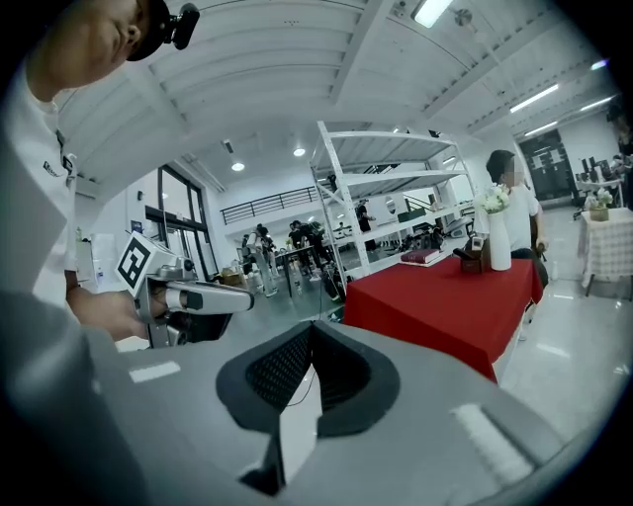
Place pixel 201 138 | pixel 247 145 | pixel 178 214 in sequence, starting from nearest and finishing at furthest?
pixel 201 138 < pixel 178 214 < pixel 247 145

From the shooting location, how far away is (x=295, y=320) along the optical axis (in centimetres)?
172.7

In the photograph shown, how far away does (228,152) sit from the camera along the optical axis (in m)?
4.075

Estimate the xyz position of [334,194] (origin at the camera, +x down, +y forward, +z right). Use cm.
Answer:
(-46.2, 126.3, 18.5)

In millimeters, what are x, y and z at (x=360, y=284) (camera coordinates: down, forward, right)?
(229, 882, 287)

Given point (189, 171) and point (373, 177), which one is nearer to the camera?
point (373, 177)

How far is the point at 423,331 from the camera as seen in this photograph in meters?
0.356

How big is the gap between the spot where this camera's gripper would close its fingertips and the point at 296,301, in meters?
2.407

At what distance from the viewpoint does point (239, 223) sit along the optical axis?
5.876 m

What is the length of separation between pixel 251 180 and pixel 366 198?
19.649 ft

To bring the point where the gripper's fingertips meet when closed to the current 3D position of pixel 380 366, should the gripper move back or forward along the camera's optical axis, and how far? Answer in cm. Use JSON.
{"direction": "back", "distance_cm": 5.2}

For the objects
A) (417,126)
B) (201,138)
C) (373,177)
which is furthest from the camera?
(417,126)

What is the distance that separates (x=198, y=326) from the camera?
6.74 inches

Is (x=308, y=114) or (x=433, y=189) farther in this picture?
(x=433, y=189)

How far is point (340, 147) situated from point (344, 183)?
0.520m

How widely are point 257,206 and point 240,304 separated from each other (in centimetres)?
658.9

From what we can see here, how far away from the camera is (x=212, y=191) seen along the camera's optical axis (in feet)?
18.206

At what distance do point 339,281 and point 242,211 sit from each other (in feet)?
18.560

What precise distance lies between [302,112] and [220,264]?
5690mm

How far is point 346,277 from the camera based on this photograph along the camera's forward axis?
1.624 metres

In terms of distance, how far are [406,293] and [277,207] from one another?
6.243 meters

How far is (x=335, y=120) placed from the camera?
1791 millimetres

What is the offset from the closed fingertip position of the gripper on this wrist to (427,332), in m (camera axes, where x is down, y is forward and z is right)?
(0.199, 0.235, 0.342)

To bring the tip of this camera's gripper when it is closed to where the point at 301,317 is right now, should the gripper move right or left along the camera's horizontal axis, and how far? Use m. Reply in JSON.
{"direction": "left", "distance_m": 0.148}

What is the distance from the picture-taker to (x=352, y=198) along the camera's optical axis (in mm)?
1661

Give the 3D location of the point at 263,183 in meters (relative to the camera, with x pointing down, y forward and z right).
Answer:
(-2.794, 6.117, -2.193)

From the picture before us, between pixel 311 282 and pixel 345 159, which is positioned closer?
pixel 345 159
